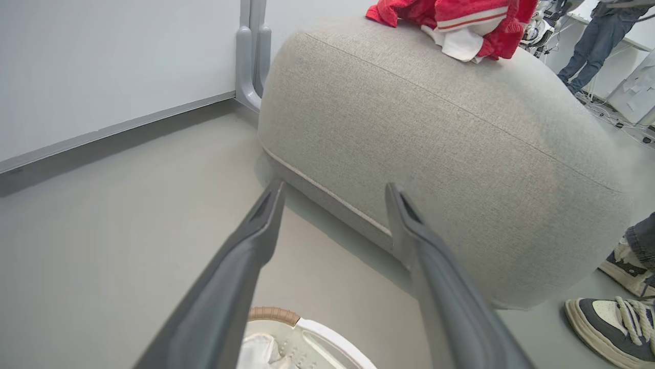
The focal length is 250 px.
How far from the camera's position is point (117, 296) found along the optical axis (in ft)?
1.08

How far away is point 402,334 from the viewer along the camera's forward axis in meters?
0.40

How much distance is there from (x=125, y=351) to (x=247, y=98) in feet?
1.81

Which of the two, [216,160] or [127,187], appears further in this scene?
[216,160]

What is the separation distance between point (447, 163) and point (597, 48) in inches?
125.87

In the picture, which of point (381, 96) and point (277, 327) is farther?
point (381, 96)

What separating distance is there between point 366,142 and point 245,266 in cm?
29.4

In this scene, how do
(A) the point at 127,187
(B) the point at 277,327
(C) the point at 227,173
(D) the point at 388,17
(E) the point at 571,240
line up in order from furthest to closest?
(C) the point at 227,173
(A) the point at 127,187
(D) the point at 388,17
(E) the point at 571,240
(B) the point at 277,327

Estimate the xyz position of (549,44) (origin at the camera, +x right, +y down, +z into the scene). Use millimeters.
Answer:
(2084, -1240, 2242)

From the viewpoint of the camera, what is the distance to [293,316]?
24.3 cm

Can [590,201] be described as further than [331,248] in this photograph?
No

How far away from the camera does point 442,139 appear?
0.987 feet

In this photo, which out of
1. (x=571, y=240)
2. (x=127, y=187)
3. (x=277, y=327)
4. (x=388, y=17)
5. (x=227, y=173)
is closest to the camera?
(x=277, y=327)

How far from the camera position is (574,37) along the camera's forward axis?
249.2 centimetres

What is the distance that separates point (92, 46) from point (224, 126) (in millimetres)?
318

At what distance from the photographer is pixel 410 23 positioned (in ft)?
1.37

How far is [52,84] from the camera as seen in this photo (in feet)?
1.13

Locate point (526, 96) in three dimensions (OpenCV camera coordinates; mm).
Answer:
(261, -105, 318)

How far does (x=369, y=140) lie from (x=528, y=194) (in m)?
0.20

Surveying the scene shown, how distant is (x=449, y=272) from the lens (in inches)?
2.82

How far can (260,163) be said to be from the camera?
59.5cm

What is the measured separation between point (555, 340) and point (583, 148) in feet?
1.41

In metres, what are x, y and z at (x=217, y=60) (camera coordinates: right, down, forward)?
(-0.252, -0.264, 0.562)
